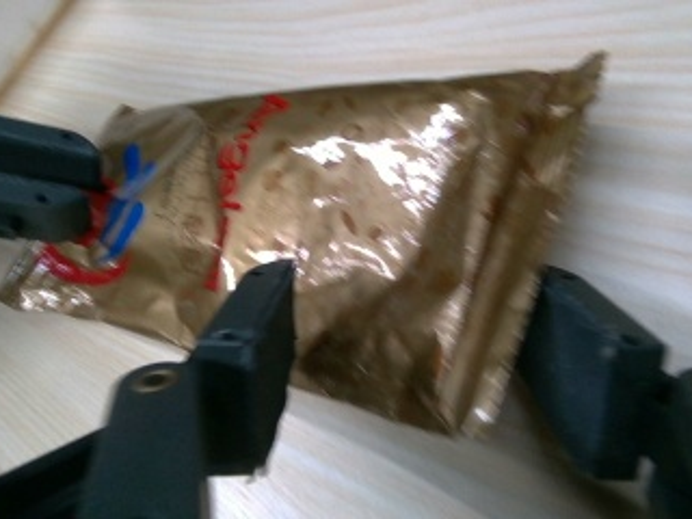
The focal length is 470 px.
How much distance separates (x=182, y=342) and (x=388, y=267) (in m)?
0.076

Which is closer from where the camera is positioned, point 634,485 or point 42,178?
point 634,485

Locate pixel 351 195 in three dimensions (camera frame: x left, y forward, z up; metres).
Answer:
(-0.001, 0.119, 0.016)

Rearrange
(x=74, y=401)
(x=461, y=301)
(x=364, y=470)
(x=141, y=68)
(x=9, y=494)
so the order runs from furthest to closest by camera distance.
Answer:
(x=141, y=68) → (x=74, y=401) → (x=364, y=470) → (x=461, y=301) → (x=9, y=494)

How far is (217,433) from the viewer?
72 millimetres

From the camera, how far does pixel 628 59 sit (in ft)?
0.409

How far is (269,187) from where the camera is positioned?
0.429 ft

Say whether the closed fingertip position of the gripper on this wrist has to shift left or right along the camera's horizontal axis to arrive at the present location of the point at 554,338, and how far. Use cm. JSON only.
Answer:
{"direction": "right", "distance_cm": 2.4}

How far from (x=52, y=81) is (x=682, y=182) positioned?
317 millimetres

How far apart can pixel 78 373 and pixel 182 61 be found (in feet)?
0.476

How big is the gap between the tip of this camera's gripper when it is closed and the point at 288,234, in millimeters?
33

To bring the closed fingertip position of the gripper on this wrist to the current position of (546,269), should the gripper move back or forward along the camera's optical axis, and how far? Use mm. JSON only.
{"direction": "back", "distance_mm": 23}

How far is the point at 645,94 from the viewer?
4.68 inches

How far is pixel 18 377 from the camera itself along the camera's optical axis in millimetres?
186

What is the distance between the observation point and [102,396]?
0.529 ft

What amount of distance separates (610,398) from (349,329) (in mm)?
55

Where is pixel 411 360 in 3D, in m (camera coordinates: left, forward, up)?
(-0.013, 0.090, -0.019)

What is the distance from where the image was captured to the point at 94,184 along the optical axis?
0.171 m

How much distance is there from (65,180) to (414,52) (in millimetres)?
130

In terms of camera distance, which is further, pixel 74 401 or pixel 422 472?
pixel 74 401

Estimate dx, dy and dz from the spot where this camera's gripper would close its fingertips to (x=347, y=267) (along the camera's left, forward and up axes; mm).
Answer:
(12, 2, 5)

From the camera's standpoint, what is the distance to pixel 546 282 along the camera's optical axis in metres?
0.084

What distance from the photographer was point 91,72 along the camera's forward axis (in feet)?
0.858

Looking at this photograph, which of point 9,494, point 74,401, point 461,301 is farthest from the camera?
point 74,401

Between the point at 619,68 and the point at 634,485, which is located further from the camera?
the point at 619,68

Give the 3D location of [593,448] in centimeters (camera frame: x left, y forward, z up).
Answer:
(-3.8, 7.1, -2.9)

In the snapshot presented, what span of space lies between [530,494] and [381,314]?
1.91 inches
